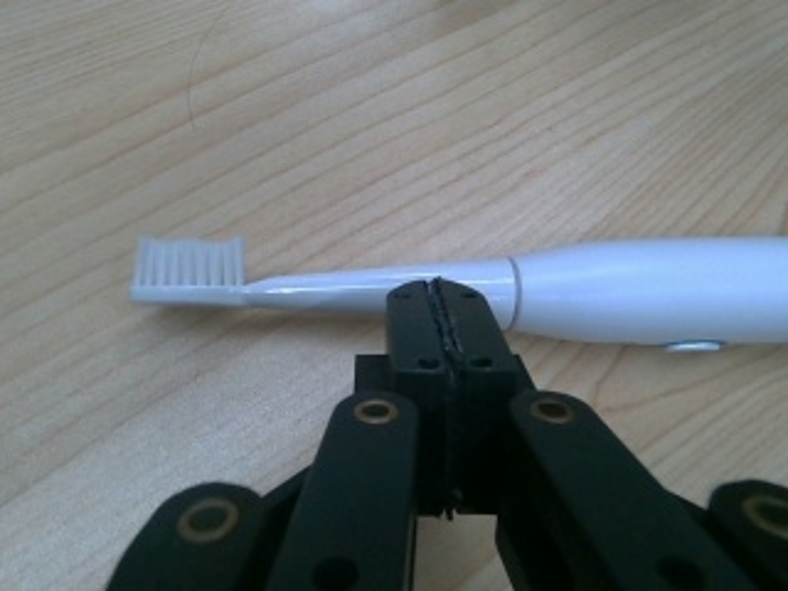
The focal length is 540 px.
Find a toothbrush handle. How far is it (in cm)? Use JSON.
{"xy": [698, 291], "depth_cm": 11.6}
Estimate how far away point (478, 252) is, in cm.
13.6
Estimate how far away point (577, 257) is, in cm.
12.1
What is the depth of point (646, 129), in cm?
15.5
